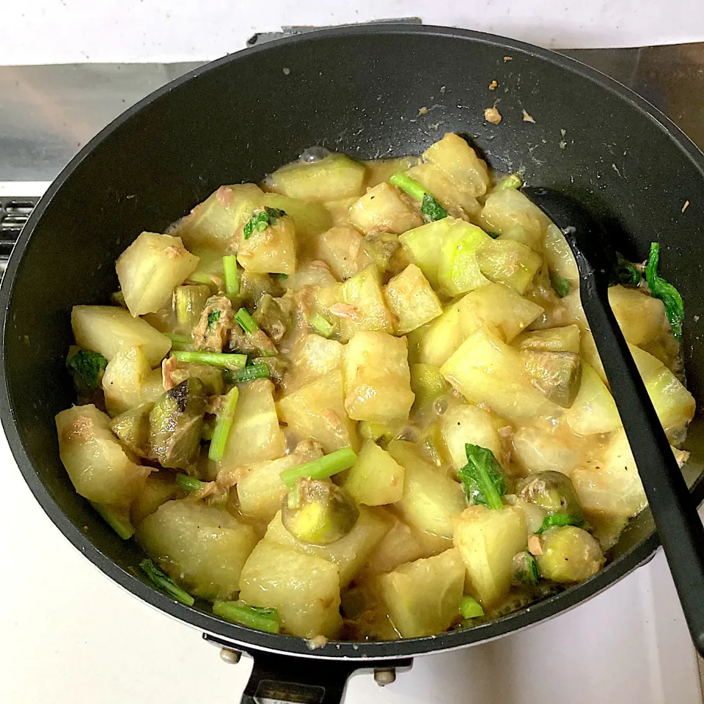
The estimated depth of the stir-fried dish at (x=364, y=397) from the camera is 36.9 cm.
The estimated depth of the pale green vegetable cube at (x=340, y=548) from the camera is 34.7 cm.
The distance separating the green leaf at (x=664, y=291) and the stir-fried dish at (x=364, y=397) is roughly 12.2 cm.
